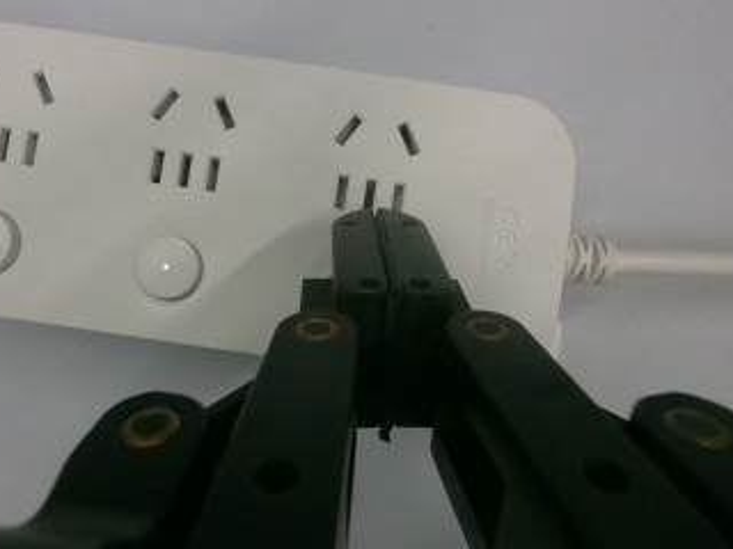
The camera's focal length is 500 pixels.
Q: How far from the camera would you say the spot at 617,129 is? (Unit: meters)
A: 0.149 metres.
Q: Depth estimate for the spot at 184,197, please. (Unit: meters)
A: 0.111 metres.
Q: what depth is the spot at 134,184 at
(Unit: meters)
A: 0.111 metres.
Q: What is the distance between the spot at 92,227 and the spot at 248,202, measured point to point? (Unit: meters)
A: 0.036 metres.
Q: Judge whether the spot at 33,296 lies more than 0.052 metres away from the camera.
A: Yes.
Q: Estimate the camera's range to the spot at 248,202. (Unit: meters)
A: 0.112 metres.
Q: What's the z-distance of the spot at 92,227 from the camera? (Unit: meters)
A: 0.110 metres.
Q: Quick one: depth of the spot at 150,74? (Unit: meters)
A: 0.112 metres.
